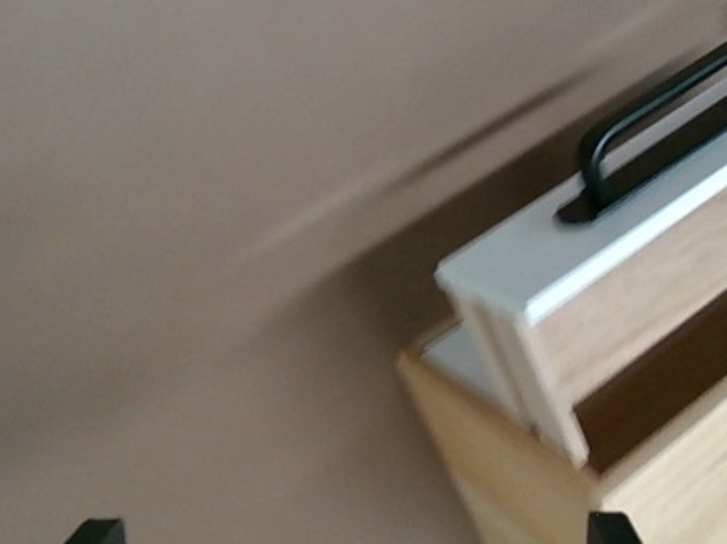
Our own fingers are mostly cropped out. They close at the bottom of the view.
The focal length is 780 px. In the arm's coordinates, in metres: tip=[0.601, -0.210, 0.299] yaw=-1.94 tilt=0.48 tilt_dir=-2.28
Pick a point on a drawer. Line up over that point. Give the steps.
Drawer: pixel (703, 145)
Going straight down, the gripper lands at: (147, 233)
Error right in the picture: about 0.242 m
Error up in the picture: about 0.048 m
Picture right, in the arm's axes = (cos(yaw), sin(yaw)) = (cos(-1.94), sin(-1.94)) = (-0.361, -0.933)
Picture up, in the arm's axes = (-sin(yaw), cos(yaw)) = (0.933, -0.361)
Move = error right * picture right + error up * picture up = 0.242 * (-0.361, -0.933) + 0.048 * (0.933, -0.361) = (-0.043, -0.243) m
Goal = tip + move = (0.601, -0.210) + (-0.043, -0.243) = (0.558, -0.453) m
Distance to move = sqrt((-0.043)^2 + (-0.243)^2) = 0.247 m
Lined up to begin with (within 0.02 m)? 0.247 >= 0.02, so no
